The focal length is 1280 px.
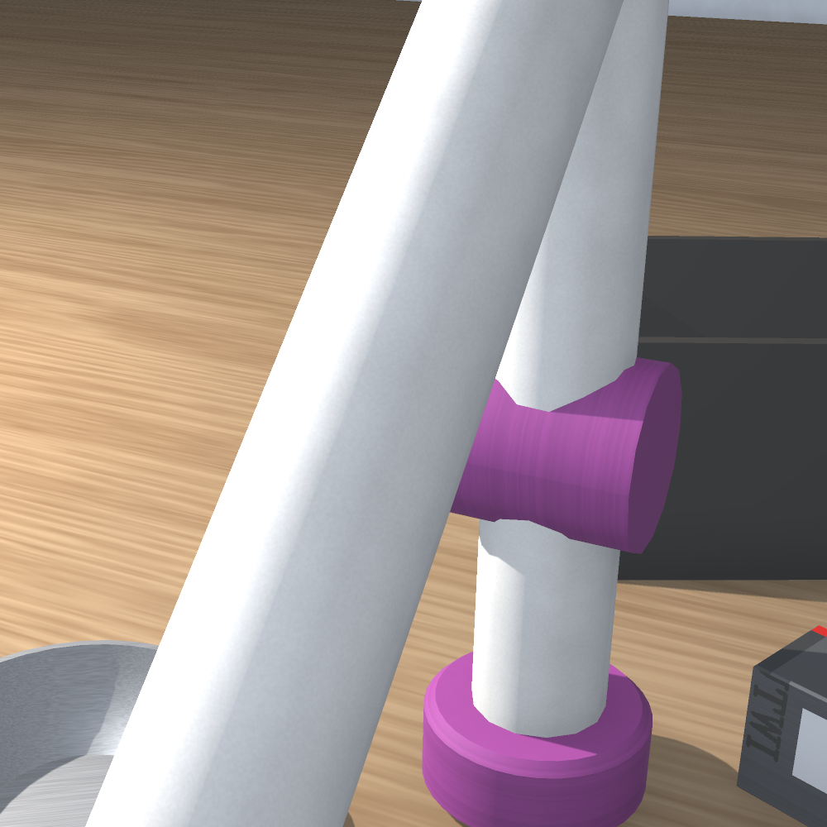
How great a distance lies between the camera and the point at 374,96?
7.007 feet

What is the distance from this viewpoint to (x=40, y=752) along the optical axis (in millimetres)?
471

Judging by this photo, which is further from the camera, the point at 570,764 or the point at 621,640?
the point at 621,640

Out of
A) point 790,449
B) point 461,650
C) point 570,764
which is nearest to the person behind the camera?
point 570,764

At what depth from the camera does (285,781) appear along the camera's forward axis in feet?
0.791

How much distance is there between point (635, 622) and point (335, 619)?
1.156 feet

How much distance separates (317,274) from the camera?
28.7 cm

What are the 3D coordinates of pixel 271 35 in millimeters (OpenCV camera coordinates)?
(-337, -896, 3047)

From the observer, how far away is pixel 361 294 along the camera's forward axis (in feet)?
0.901

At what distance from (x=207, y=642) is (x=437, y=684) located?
0.756 feet

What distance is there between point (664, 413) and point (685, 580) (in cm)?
22.6

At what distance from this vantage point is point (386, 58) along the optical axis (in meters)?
2.664

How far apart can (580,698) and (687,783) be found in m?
0.070

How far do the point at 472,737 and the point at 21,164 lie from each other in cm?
125.8

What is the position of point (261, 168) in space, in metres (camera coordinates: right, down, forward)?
(-0.182, -0.294, 1.541)

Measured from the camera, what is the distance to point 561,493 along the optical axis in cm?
39.5

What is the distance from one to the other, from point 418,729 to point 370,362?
26.9cm

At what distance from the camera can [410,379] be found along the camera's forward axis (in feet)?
0.878

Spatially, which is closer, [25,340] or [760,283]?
[760,283]

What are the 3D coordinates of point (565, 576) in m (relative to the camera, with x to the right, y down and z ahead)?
(0.049, 0.053, 0.417)

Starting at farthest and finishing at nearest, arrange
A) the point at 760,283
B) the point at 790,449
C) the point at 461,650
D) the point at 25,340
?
the point at 25,340 → the point at 760,283 → the point at 790,449 → the point at 461,650

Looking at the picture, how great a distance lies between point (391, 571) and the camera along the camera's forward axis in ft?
0.851
